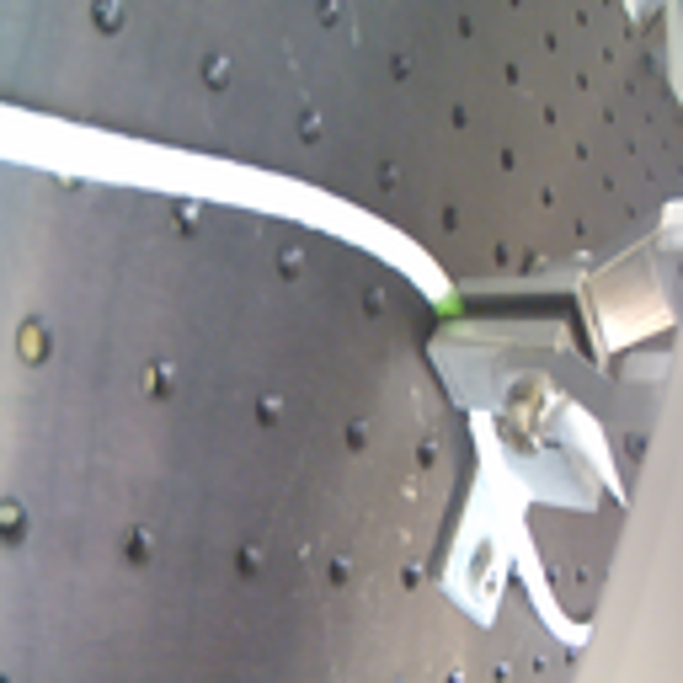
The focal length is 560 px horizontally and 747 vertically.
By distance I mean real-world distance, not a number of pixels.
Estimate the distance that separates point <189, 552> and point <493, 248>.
About 10.7 cm, straight-line.
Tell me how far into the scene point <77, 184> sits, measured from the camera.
Point <77, 184> sits about 9.0 cm away.
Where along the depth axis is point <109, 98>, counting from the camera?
9.3 cm from the camera.
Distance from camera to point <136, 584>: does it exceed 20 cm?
No.
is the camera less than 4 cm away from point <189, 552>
No.
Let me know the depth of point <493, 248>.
It's 16.0 cm away.
